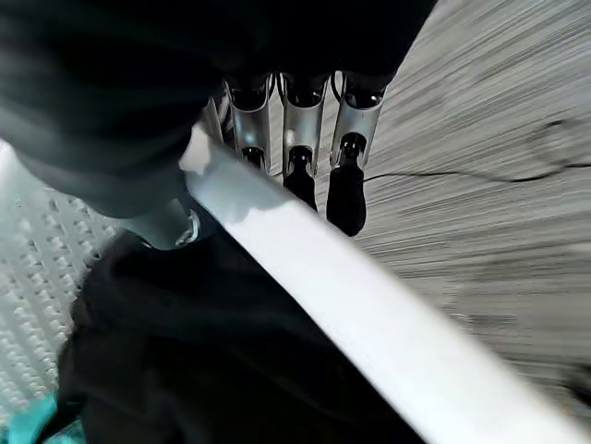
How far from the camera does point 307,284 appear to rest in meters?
0.07

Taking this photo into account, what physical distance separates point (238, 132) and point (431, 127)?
989mm

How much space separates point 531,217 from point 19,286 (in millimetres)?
863

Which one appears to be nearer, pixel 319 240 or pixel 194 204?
pixel 319 240

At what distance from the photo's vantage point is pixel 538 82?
705 mm

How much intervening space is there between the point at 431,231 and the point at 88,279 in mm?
827

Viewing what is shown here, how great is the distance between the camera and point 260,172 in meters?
0.09

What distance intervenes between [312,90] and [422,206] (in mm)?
851

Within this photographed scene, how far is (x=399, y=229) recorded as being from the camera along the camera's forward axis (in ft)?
2.91

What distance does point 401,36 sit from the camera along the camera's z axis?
7.0cm

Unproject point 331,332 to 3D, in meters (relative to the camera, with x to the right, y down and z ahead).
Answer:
(0.012, 0.024, 0.071)

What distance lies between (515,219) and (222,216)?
0.80 metres

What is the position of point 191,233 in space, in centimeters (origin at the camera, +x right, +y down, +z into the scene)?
(-3.2, 0.0, 10.4)

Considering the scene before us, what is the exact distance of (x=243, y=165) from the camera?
8.7 cm

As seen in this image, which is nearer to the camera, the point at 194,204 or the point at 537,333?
the point at 194,204

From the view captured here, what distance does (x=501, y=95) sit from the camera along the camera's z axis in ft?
2.53

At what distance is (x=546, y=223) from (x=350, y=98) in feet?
2.46

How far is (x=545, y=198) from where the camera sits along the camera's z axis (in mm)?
631

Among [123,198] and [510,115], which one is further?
[510,115]

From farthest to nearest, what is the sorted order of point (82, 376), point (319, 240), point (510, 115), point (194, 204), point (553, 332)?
point (510, 115) > point (553, 332) > point (82, 376) > point (194, 204) > point (319, 240)

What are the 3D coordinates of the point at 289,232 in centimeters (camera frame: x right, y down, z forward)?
(0.2, 0.0, 7.6)

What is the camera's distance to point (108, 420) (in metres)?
0.16

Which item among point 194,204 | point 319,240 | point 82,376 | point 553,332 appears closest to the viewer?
point 319,240
